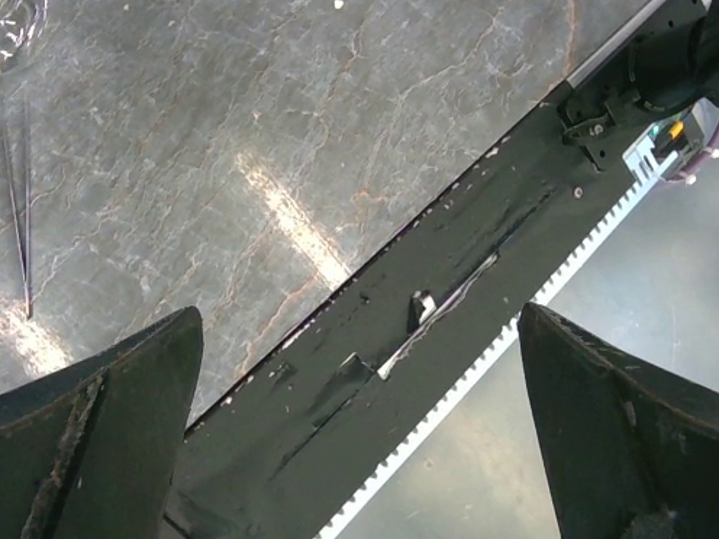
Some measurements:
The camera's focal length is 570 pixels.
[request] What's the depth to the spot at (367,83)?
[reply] 0.392 m
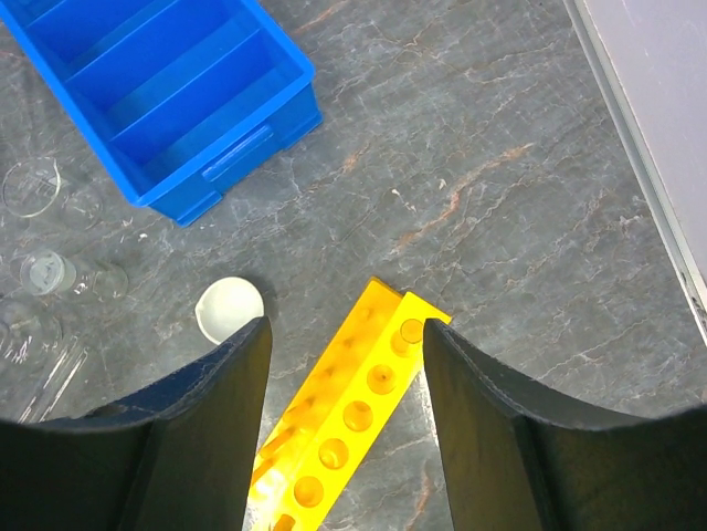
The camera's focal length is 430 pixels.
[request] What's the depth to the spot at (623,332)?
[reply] 0.396 m
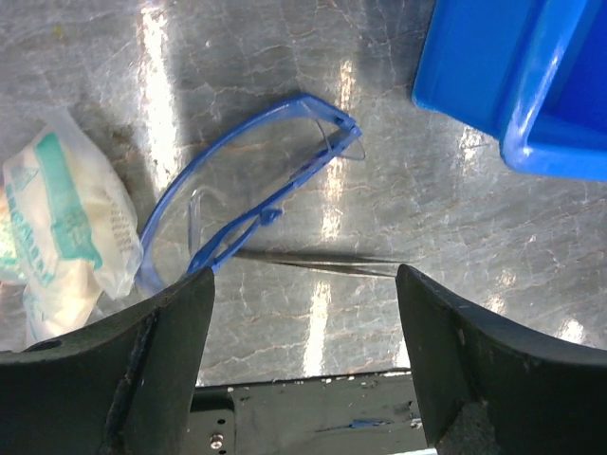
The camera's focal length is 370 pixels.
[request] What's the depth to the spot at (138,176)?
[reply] 0.188 m
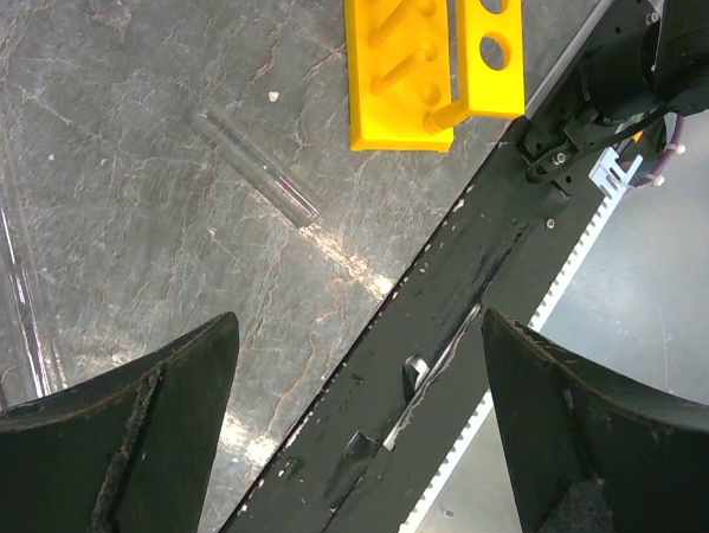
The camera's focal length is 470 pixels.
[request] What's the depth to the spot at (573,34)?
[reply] 0.393 m
